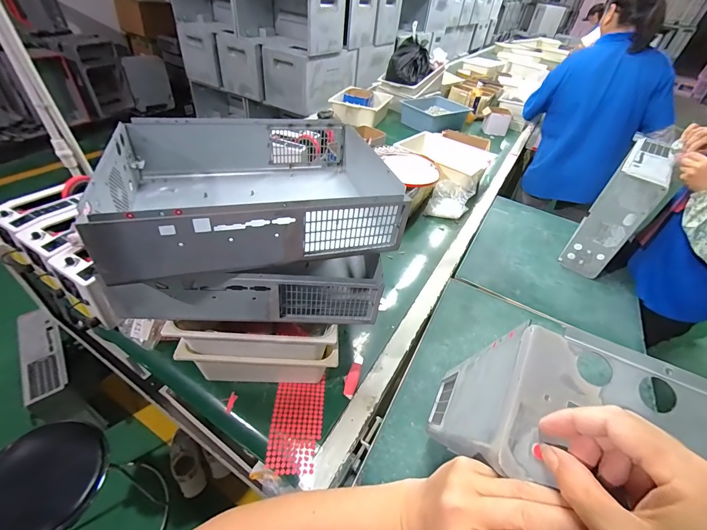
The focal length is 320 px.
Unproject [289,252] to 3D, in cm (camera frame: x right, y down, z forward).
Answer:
(-9.4, -1.9, 47.4)

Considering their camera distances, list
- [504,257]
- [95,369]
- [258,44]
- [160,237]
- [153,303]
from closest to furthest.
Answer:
1. [160,237]
2. [153,303]
3. [504,257]
4. [95,369]
5. [258,44]

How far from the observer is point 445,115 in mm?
1621

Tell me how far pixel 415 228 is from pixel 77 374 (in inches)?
55.52

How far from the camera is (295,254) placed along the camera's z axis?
0.482 meters

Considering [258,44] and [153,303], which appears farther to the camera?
[258,44]

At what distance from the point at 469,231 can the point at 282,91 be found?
1283 millimetres

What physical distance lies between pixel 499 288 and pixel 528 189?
935 millimetres

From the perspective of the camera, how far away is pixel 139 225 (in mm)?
367

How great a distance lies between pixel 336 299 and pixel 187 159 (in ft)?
1.337

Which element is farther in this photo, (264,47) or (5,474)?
(264,47)

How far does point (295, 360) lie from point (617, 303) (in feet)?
2.999

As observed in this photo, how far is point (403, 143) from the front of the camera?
53.69 inches

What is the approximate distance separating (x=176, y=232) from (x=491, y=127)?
70.91 inches

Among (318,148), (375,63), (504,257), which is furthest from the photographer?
(375,63)

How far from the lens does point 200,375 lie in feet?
2.122

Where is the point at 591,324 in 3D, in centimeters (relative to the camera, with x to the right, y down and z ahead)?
(63.5, 15.8, 86.5)

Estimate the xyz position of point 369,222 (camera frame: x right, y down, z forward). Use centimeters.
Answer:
(2.4, -6.4, 49.6)

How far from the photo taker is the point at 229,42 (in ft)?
5.429

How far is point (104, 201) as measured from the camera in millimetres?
442

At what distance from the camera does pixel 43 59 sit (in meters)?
1.649

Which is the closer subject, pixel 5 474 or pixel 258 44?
pixel 5 474

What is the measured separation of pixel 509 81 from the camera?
2.167m
